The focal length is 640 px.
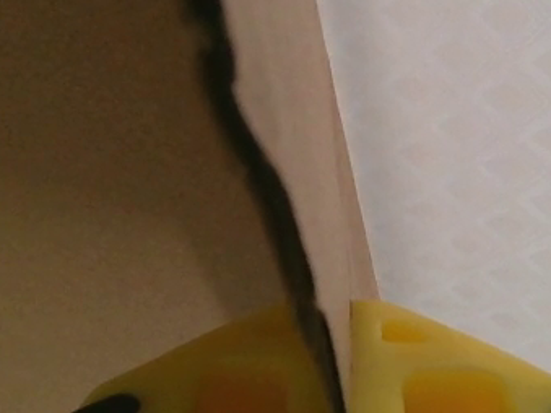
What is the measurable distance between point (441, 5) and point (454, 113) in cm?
8.8

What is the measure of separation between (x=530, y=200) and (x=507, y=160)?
0.04 metres

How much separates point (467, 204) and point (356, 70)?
148 millimetres

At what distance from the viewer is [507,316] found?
0.60 m

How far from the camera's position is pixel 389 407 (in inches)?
2.67

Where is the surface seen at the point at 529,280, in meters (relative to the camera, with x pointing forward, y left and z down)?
(0.551, -0.223, 0.065)

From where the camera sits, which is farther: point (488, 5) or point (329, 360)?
point (488, 5)

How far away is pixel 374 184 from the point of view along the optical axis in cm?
55.9

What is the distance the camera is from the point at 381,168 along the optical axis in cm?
54.3

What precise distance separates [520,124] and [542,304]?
0.661 feet

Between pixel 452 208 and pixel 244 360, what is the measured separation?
1.591 ft

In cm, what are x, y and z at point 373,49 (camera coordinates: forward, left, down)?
(46.2, -7.3, -11.7)

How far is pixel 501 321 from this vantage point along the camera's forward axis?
0.61 meters

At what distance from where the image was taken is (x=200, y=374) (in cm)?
7.4

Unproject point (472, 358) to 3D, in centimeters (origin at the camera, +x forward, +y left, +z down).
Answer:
(7.3, -2.3, 1.7)

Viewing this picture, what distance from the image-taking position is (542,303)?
1.851 ft

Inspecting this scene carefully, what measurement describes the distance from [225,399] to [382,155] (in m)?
0.47

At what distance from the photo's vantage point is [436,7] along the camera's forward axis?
16.28 inches

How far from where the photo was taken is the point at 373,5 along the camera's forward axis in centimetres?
43.6
